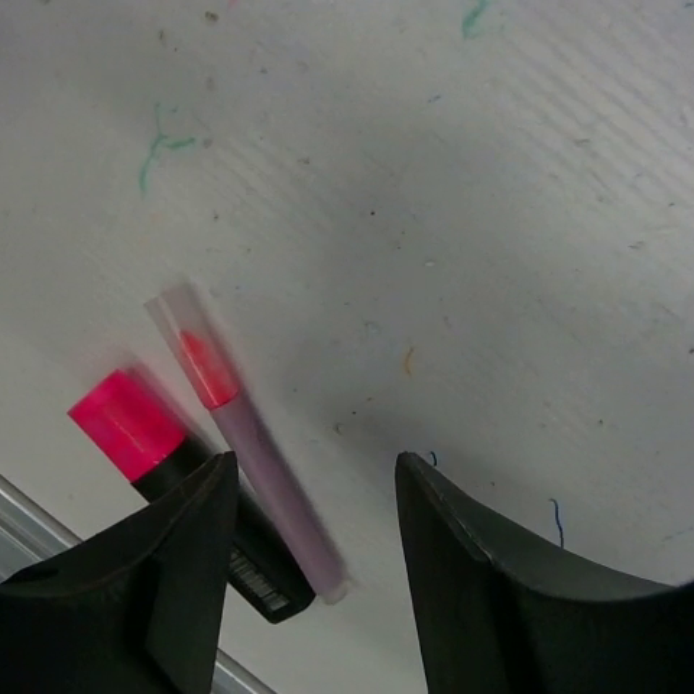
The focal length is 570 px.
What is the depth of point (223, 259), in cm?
17.2
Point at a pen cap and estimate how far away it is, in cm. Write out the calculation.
Location: (122, 418)
Edges: (95, 388), (162, 460)
Apparent size = sqrt((162 - 95)^2 + (460 - 388)^2) = 98 px
True size: about 3.2 cm
Distance = focal length * true size / apparent size = 570 * 3.2 / 98 = 18.6 cm
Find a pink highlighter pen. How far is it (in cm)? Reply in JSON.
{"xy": [175, 311], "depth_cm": 18.1}
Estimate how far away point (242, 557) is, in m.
0.196
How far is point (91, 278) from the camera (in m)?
0.186
